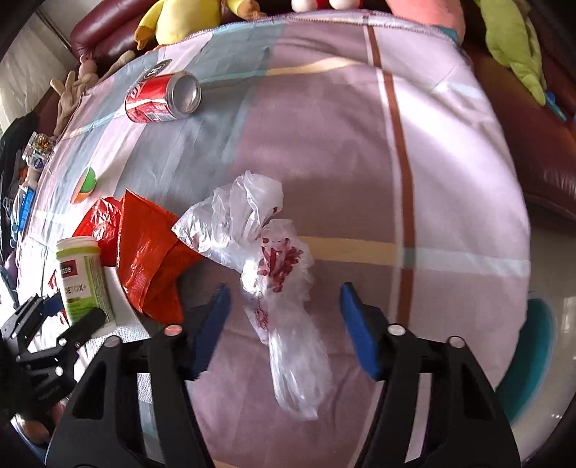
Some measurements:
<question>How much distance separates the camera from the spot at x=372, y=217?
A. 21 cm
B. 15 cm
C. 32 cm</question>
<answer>B. 15 cm</answer>
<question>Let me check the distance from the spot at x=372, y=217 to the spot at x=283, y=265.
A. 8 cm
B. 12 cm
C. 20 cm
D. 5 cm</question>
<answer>A. 8 cm</answer>
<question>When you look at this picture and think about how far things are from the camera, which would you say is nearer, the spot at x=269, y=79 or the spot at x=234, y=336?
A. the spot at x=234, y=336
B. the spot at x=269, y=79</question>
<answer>A. the spot at x=234, y=336</answer>
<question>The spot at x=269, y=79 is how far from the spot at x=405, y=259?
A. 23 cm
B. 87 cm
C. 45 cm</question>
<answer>A. 23 cm</answer>
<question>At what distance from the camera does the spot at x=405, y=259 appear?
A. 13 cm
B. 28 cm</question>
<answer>A. 13 cm</answer>
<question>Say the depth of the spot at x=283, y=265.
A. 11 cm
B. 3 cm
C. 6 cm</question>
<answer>A. 11 cm</answer>
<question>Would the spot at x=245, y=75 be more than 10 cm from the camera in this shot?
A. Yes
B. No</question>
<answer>A. Yes</answer>
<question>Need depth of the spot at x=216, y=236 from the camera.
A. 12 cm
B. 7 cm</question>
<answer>A. 12 cm</answer>
